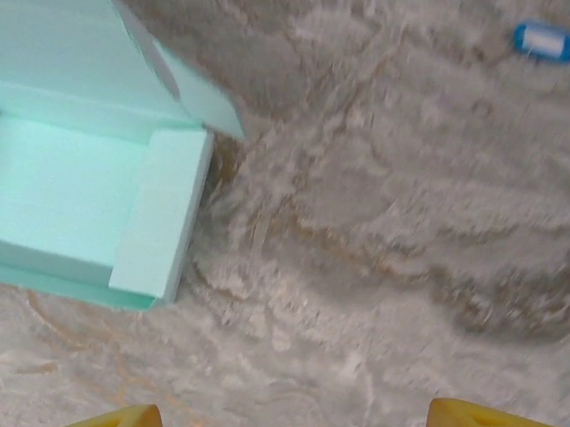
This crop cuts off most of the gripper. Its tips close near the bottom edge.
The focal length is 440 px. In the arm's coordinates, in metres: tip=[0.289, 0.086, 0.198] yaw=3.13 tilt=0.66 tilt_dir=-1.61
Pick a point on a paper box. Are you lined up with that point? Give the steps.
Paper box: pixel (70, 126)
Where the gripper would land if lowered straight down: (287, 378)
Error right in the picture ≈ -0.140 m
Error up in the picture ≈ 0.161 m
Picture right, in the arm's axes = (cos(yaw), sin(yaw)) = (cos(3.13), sin(3.13)) = (-1.000, 0.012)
Picture up, in the arm's axes = (-sin(yaw), cos(yaw)) = (-0.012, -1.000)
Move = error right × picture right + error up × picture up = -0.140 × (-1.000, 0.012) + 0.161 × (-0.012, -1.000) = (0.138, -0.163) m
New position = tip + move = (0.289, 0.086) + (0.138, -0.163) = (0.427, -0.077) m
Length of the move = √(0.138² + (-0.163)²) = 0.214 m
Lined up (within 0.02 m)? 0.214 ≥ 0.02, so no
